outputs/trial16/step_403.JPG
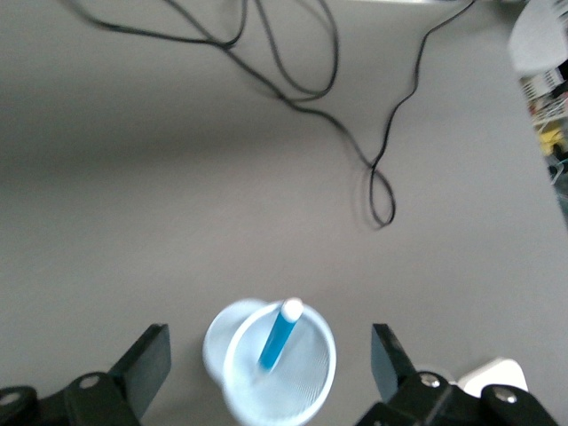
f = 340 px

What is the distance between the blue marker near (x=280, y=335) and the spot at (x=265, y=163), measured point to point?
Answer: approximately 18.7 centimeters
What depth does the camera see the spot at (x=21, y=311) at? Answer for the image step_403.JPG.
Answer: approximately 27.6 centimeters
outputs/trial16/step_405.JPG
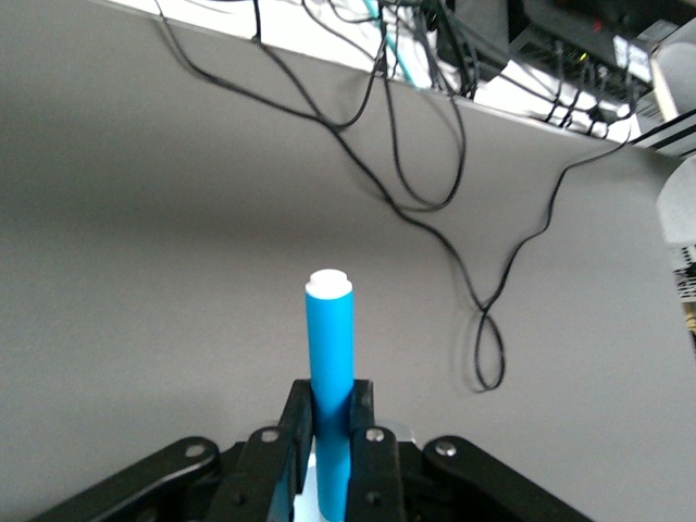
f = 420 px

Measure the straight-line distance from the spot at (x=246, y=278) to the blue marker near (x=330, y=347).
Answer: approximately 20.0 centimeters
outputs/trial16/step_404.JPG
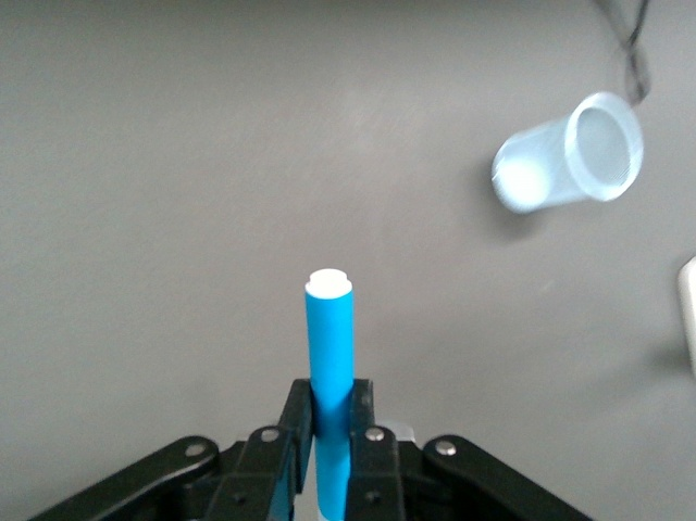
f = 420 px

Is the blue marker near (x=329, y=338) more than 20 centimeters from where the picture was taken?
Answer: no
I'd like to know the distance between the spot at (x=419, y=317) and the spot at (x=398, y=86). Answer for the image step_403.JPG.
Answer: approximately 30.9 centimeters
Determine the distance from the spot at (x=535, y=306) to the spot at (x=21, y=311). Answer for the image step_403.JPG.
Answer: approximately 63.6 centimeters
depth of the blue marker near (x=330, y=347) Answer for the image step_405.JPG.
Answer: approximately 13.4 centimeters
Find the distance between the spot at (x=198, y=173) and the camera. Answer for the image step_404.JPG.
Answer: approximately 34.0 centimeters
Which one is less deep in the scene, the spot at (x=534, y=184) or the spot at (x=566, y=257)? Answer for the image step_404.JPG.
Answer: the spot at (x=534, y=184)
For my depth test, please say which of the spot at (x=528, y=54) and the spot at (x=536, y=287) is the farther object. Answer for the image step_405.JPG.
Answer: the spot at (x=528, y=54)
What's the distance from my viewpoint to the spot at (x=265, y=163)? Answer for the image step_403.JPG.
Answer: approximately 37.9 centimeters
